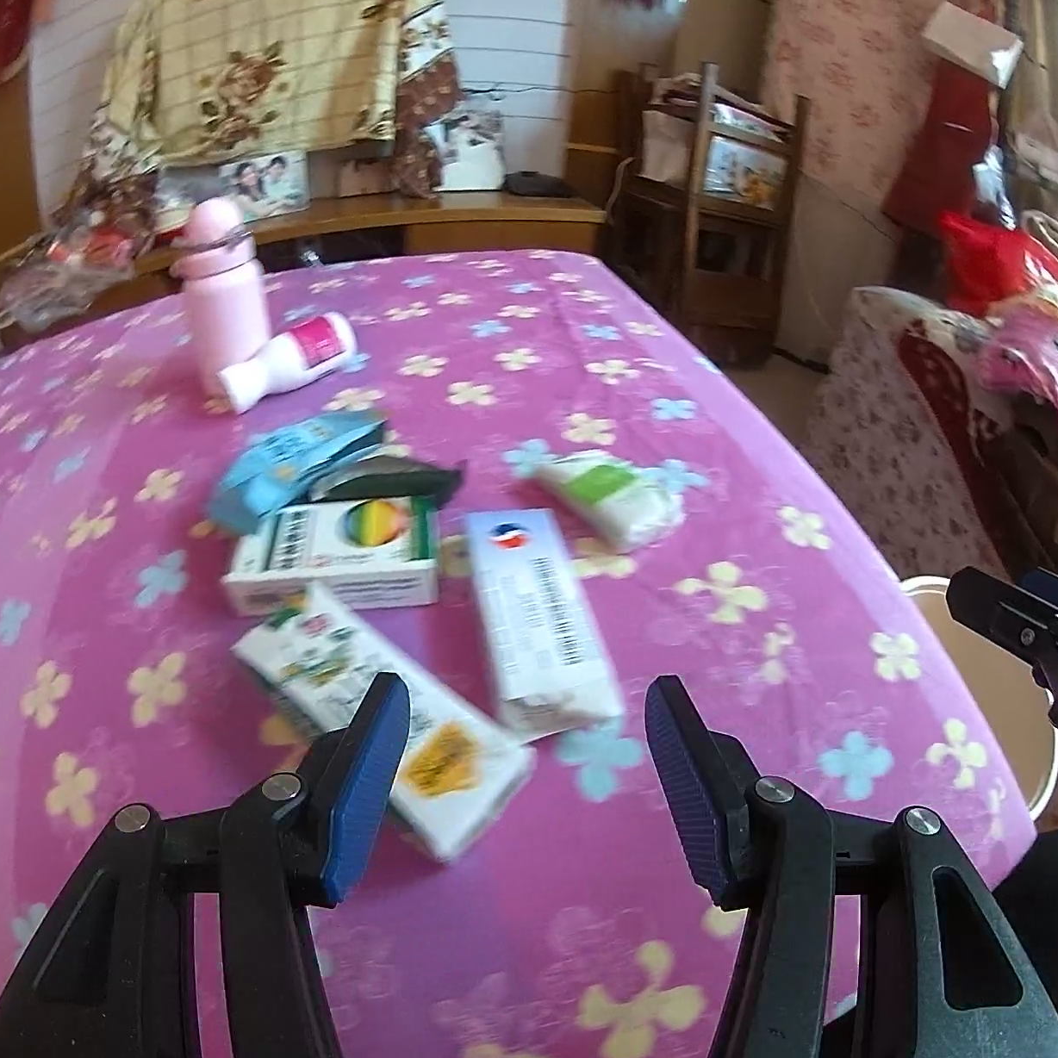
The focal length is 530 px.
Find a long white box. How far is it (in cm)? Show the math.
Position in the image: (538, 619)
Edges: (482, 630), (590, 607)
Span in pixels = √((590 − 482)² + (630 − 607)²) = 110 px
True span ≈ 5.0 cm
Distance from the camera = focal length × true span / span in pixels = 530 × 5.0 / 110 = 24.1 cm
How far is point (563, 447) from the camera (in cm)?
35.6
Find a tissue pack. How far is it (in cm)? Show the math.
Position in the image: (609, 497)
Edges: (570, 455), (663, 536)
Span in pixels = √((663 − 570)² + (536 − 455)²) = 123 px
True span ≈ 7.4 cm
Distance from the camera = focal length × true span / span in pixels = 530 × 7.4 / 123 = 31.9 cm
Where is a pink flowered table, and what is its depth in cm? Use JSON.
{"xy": [619, 359], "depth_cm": 45.8}
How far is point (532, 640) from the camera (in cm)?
22.5
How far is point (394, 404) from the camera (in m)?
0.382
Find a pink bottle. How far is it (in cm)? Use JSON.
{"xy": [222, 291], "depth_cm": 32.0}
